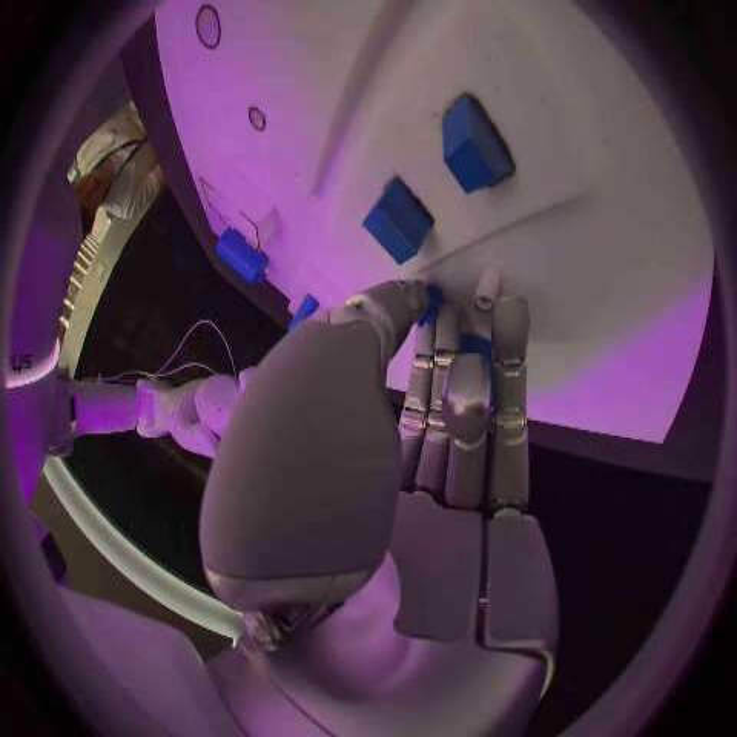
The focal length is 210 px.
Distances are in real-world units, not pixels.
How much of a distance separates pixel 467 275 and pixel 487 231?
0.102 ft

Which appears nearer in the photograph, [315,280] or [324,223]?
[324,223]

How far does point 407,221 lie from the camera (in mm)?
69

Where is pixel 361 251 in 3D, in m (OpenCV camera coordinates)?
(-0.005, -0.058, 0.120)

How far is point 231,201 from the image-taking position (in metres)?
0.116

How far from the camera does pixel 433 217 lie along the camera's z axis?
0.072 meters

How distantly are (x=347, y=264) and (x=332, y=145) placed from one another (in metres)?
0.075

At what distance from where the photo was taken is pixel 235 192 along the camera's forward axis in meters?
0.113

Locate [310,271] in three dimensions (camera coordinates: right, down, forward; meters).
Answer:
(-0.054, -0.072, 0.179)

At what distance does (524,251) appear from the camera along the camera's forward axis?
0.063 metres

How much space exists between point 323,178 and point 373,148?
38 millimetres

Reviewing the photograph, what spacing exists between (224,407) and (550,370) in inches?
14.21

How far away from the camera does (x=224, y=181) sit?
10.7 cm

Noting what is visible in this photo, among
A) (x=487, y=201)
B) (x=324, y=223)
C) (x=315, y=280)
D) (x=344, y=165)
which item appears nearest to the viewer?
(x=487, y=201)

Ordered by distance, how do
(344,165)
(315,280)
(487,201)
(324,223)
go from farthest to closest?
(315,280), (324,223), (344,165), (487,201)

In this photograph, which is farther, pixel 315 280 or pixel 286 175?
pixel 315 280

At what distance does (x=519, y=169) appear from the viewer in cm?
4.0

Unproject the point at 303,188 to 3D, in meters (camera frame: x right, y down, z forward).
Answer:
(-0.037, -0.081, 0.096)

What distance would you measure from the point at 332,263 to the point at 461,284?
0.097 meters

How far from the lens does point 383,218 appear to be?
0.219 ft

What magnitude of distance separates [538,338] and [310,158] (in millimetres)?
137

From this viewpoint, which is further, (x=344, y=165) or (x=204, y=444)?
(x=204, y=444)

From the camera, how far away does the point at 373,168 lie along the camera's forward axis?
0.070 metres
